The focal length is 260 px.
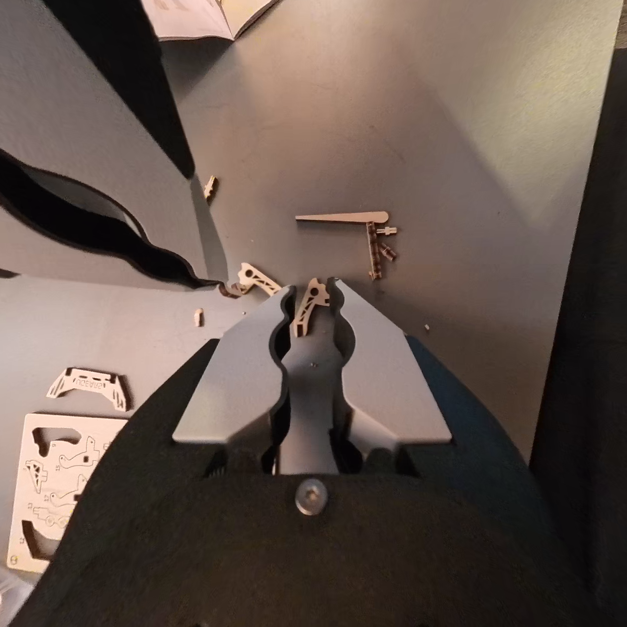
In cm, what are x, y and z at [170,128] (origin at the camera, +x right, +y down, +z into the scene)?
(-3.2, -4.1, 5.8)

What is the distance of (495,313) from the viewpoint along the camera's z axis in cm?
13.8

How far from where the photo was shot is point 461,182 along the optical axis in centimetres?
14.7

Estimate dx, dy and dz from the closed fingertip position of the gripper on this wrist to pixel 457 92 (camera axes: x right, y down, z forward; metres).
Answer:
(0.083, -0.112, 0.001)

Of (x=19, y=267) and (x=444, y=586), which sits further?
(x=19, y=267)

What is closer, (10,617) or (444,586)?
(444,586)

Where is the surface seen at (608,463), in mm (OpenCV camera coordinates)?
(139, 71, 124)

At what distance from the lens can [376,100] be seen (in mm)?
160

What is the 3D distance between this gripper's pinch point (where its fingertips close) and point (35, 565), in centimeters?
23.6

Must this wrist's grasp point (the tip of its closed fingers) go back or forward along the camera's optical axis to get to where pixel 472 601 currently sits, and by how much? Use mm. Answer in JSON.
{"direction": "back", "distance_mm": 114}

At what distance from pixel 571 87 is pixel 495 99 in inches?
1.50

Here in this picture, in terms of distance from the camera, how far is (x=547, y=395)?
0.431 ft

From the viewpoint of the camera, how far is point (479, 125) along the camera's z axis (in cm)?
14.9

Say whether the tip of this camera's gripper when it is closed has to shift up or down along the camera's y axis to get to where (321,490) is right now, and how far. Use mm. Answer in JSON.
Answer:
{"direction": "down", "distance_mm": 49}

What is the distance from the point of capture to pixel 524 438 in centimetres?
13.0

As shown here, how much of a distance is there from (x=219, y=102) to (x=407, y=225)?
149 millimetres

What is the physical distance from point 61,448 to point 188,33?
10.60 inches

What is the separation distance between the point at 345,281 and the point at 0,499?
10.22 inches

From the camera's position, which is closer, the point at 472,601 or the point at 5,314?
the point at 472,601

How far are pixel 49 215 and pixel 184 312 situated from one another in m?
0.098

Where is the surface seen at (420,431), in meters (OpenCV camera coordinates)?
(0.026, 0.029, 0.064)

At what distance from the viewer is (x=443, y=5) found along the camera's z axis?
159mm

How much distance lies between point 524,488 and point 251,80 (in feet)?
0.787

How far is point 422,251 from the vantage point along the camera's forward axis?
0.147 metres

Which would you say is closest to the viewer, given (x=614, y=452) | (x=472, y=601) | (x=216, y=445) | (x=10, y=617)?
(x=472, y=601)

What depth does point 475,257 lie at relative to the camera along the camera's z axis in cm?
14.2

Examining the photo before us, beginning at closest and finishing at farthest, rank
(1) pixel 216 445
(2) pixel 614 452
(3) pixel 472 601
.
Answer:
(3) pixel 472 601 < (1) pixel 216 445 < (2) pixel 614 452
